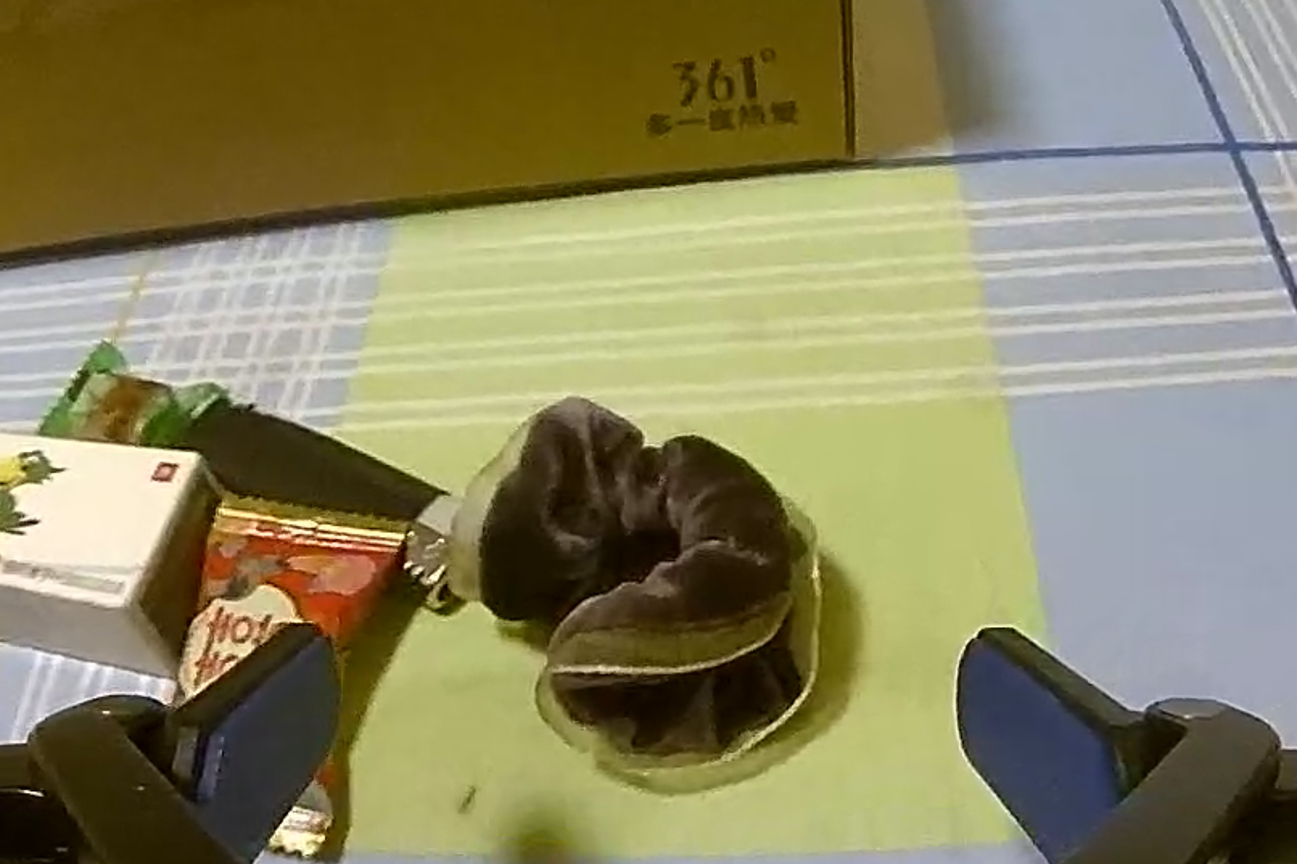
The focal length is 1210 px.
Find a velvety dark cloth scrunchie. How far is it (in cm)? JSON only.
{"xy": [671, 576], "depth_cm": 18.8}
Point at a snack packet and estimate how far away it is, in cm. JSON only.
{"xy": [279, 568], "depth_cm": 22.1}
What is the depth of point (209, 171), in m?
0.302
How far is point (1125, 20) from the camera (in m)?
0.325
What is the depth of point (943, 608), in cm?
21.4
